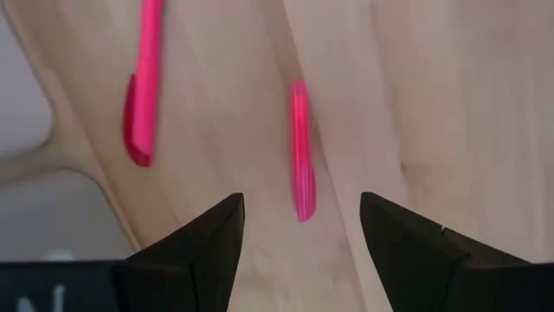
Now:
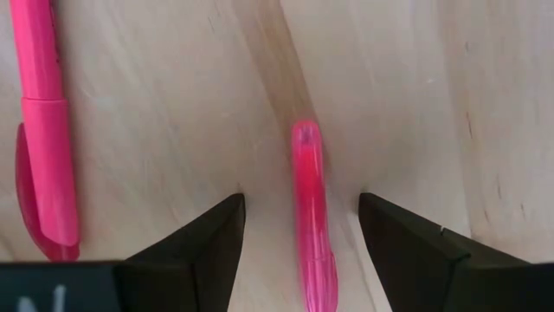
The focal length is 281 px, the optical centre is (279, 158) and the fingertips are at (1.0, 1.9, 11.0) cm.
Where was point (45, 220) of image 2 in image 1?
[138, 134]
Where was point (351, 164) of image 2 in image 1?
[325, 113]
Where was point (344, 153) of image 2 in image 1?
[321, 106]
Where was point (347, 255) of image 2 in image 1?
[322, 171]
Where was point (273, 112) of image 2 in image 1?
[280, 77]
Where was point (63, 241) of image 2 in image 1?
[144, 150]
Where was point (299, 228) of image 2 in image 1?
[291, 149]
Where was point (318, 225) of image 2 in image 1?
[305, 149]
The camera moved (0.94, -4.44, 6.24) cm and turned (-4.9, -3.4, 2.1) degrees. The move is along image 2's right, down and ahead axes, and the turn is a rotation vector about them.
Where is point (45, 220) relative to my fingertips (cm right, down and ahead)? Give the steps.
Same point in image 1: (138, 134)
Lens distortion: small
With the camera's turn undone = (138, 134) rotated by (4.9, 3.4, -2.1) degrees = (156, 115)
Shift in x = 156 - 45 = 111 px
Pixels from centre = 156 - 279 = -123 px
Depth = (focal length * move right - pixels from centre * move ahead) / shift = (281 * 0.94 - (-123) * 6.24) / 111 = (264.14 - (-767.52)) / 111 = 1031.66 / 111 = 9.3 cm
Right of the camera = (x - centre x) * depth / focal length = (45 - 279) * 9.3 / 281 = -7.7 cm
Down from the camera = (y - centre y) * depth / focal length = (220 - 158) * 9.3 / 281 = 2.1 cm
Offset = (right, down, depth) - fingertips = (-7.7, 2.1, 9.3) - (1.0, 1.9, 11.0) = (-8.7, 0.2, -1.7) cm
Would the fingertips close on that exact spot? no
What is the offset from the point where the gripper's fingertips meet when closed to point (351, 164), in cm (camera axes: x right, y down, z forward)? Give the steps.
Same point in image 1: (325, 113)
Lens distortion: small
With the camera's turn undone = (325, 113) rotated by (4.9, 3.4, -2.1) degrees = (341, 85)
Shift in y = 85 - 164 = -79 px
Pixels from centre = 85 - 158 = -73 px
Depth = (focal length * move down - pixels from centre * move ahead) / shift = (281 * (-4.44) - (-73) * 6.24) / (-79) = (-1247.64 - (-455.52)) / (-79) = -792.12 / (-79) = 10.0 cm
Right of the camera = (x - centre x) * depth / focal length = (351 - 279) * 10.0 / 281 = 2.6 cm
Down from the camera = (y - centre y) * depth / focal length = (164 - 158) * 10.0 / 281 = 0.2 cm
Offset = (right, down, depth) - fingertips = (2.6, 0.2, 10.0) - (1.0, 1.9, 11.0) = (1.6, -1.7, -1.0) cm
Would the fingertips close on that exact spot? no
